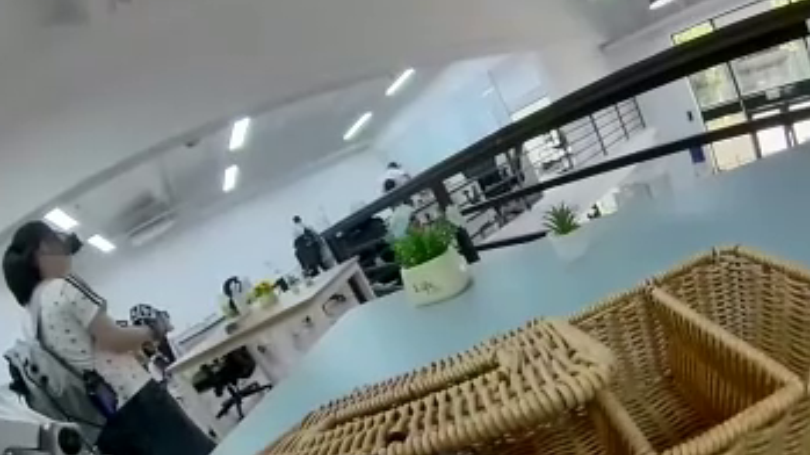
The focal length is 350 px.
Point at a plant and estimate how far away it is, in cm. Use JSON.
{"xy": [425, 242], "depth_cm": 62.1}
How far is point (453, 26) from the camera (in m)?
3.511
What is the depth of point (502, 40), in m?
3.940
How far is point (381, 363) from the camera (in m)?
0.514
